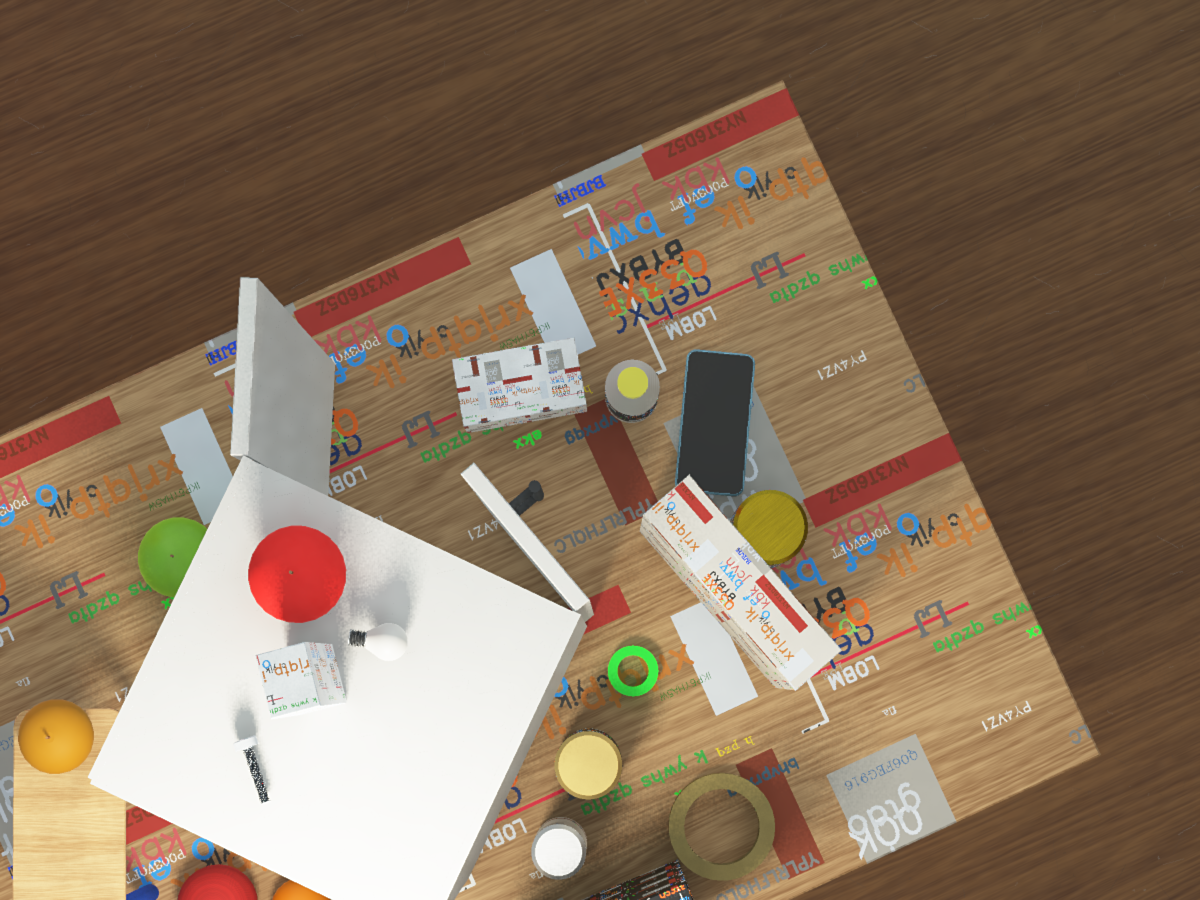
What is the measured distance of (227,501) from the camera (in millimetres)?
2138

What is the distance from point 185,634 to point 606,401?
2.326ft

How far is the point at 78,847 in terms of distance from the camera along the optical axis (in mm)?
2526

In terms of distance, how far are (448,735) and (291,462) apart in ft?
1.334

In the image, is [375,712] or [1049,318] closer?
[375,712]

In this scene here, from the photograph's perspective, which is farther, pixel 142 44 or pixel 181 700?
pixel 142 44

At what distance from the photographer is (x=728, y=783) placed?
106.51 inches

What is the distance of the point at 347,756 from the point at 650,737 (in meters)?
0.663

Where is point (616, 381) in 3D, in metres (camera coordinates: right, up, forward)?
(0.016, 0.067, 2.642)

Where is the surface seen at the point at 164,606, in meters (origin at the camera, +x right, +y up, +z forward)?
(-0.445, -0.160, 2.746)

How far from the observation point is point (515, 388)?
2687 millimetres

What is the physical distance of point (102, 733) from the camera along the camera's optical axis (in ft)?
8.314

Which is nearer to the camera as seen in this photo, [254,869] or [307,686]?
[307,686]

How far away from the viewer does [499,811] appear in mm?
2692

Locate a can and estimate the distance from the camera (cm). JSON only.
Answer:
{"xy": [588, 764], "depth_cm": 261.0}

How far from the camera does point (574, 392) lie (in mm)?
2687

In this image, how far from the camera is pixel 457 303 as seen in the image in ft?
9.087

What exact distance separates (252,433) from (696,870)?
2.579ft
